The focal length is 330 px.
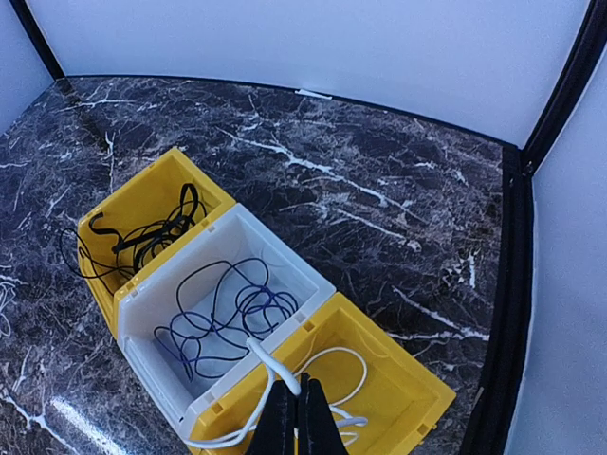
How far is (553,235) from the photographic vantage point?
318 millimetres

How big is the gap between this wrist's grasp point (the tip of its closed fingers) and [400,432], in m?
0.164

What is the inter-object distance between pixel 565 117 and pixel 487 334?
0.319m

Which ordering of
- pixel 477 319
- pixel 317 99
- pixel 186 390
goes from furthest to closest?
1. pixel 317 99
2. pixel 477 319
3. pixel 186 390

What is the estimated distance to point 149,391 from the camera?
9.71 inches

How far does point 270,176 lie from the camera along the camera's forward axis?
0.407 meters

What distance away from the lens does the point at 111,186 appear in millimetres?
431

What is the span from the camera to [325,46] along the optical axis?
0.445 m

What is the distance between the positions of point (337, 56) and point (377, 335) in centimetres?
41.3

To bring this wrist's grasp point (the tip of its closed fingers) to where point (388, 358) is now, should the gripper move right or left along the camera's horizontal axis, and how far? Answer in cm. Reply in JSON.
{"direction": "right", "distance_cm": 6.8}

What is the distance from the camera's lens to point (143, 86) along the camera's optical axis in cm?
57.6

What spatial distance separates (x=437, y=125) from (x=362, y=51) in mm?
157

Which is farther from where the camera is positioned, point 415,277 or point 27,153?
point 27,153

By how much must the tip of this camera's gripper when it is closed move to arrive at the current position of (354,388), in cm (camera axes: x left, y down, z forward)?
(-5.3, 9.1, 17.0)

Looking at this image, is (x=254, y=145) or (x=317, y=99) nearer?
(x=254, y=145)

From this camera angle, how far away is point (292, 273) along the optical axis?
0.851ft

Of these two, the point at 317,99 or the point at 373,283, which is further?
the point at 317,99

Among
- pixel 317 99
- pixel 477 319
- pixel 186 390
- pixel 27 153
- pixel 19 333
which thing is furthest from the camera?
pixel 27 153

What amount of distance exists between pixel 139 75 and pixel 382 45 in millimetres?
551

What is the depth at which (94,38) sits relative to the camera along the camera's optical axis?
0.583 meters

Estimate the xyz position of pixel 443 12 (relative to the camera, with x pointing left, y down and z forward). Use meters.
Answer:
(-0.192, -0.278, 0.326)

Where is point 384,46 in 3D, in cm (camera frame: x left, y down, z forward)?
(-13.0, -26.2, 40.7)

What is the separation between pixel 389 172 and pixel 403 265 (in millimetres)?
130

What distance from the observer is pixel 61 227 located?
1.317 ft

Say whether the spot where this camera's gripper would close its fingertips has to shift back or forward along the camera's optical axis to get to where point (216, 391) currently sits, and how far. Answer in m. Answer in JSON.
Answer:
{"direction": "forward", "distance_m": 0.111}

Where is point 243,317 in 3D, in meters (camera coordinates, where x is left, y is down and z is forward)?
(0.050, 0.086, 0.304)

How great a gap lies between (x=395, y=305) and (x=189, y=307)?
20.7cm
